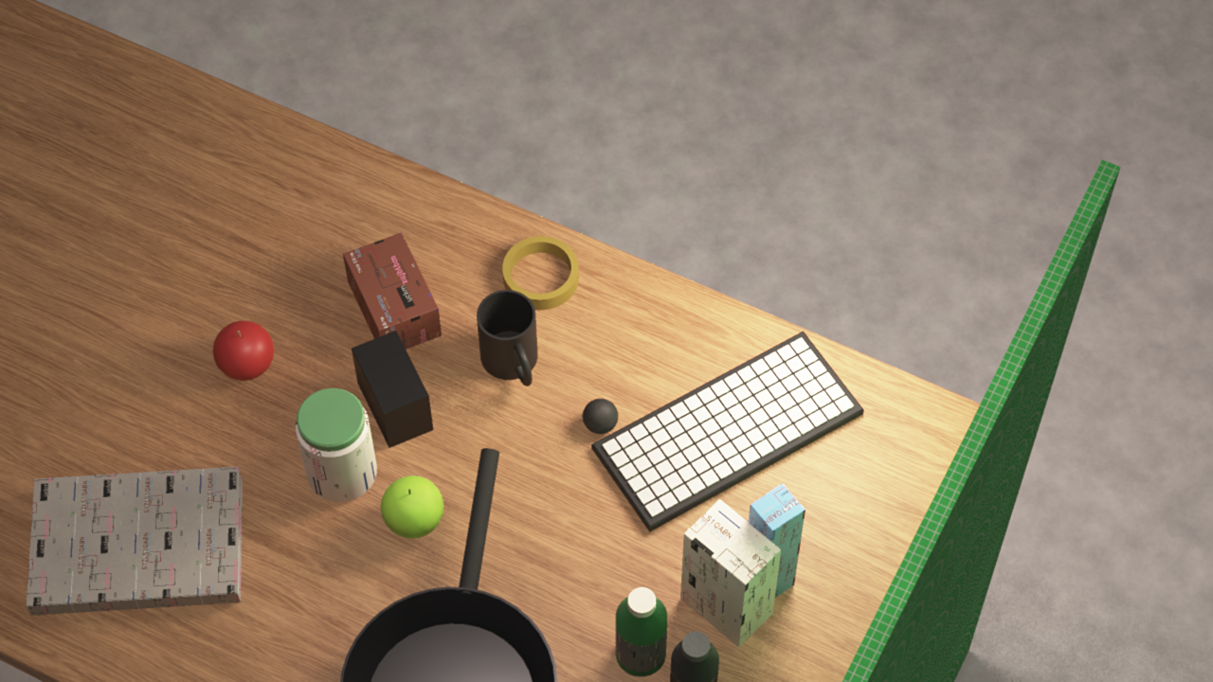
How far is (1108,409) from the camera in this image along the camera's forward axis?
11.803ft

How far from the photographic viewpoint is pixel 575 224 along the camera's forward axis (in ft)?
12.39

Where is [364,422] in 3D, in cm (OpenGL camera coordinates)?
(-27.4, -9.3, -267.3)

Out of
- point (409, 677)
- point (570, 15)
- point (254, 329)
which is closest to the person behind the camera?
point (409, 677)

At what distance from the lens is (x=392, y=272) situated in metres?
2.85

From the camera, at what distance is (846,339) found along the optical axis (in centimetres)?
366.4

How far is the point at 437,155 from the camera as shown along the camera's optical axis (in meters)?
3.85

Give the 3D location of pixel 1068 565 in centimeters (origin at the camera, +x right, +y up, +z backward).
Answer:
(67.6, -33.0, -346.1)

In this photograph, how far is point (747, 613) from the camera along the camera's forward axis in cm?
260.2

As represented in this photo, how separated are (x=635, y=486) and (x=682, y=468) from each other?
0.06m

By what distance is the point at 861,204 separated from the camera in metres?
3.80

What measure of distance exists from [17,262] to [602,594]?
33.77 inches

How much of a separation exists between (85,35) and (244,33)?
2.842ft

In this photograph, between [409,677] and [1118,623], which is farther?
[1118,623]

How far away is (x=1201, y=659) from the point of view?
3383mm

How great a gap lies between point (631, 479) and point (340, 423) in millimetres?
349

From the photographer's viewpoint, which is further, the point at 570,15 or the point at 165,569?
the point at 570,15
